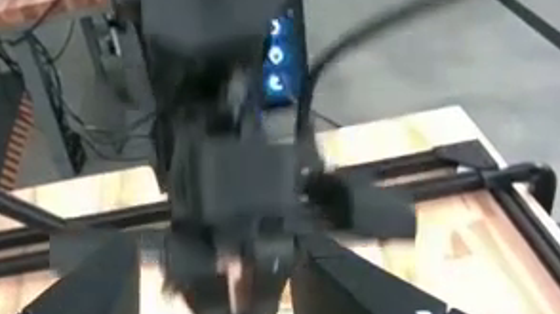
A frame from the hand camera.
Question: From the camera, how far is the spot at pixel (x=332, y=120)?
Options: 1.27 m | 0.34 m | 2.46 m | 0.65 m
Answer: 2.46 m

Question: What distance is the spot at pixel (x=374, y=221) from the camera at?
Options: 0.17 m | 0.33 m
Answer: 0.33 m

Question: Give the depth of the spot at pixel (x=254, y=240) relative to the camera.
Options: 0.30 m | 0.13 m | 0.20 m
Answer: 0.30 m

Question: distance from camera to the spot at pixel (x=298, y=84)?
Options: 1.24 m | 2.48 m | 9.94 m | 4.96 m
Answer: 2.48 m

Question: what is distance of the spot at pixel (x=2, y=52) to the camera
Options: 1.72 m | 0.88 m
Answer: 1.72 m

Question: How far from the camera would you say the spot at pixel (x=410, y=96) is?
Options: 1.21 m | 2.55 m
Answer: 2.55 m

Question: The spot at pixel (x=490, y=73) — depth?
Options: 2.63 m | 1.33 m
Answer: 2.63 m

